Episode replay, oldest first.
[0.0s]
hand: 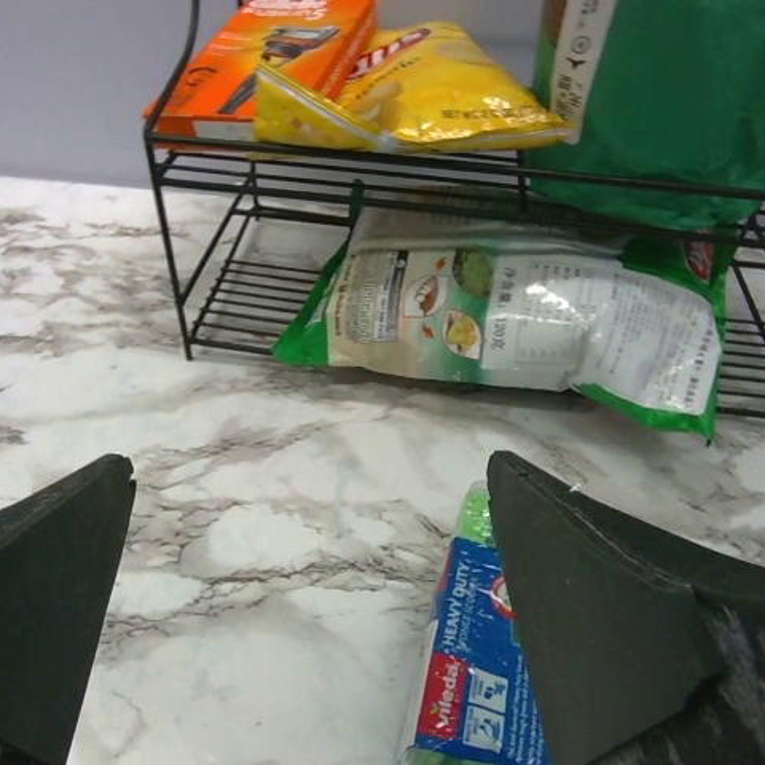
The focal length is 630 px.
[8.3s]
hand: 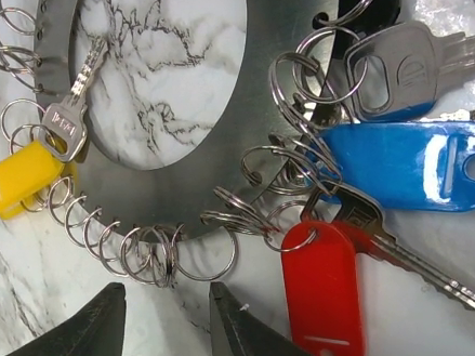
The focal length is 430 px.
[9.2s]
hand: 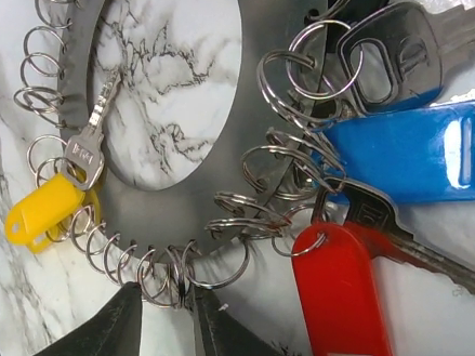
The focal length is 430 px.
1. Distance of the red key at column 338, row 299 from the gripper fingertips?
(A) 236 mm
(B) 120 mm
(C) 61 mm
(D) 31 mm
C
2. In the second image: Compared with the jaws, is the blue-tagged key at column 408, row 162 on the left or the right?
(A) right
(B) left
A
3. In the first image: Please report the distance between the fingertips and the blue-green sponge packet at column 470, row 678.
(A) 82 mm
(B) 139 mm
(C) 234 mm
B
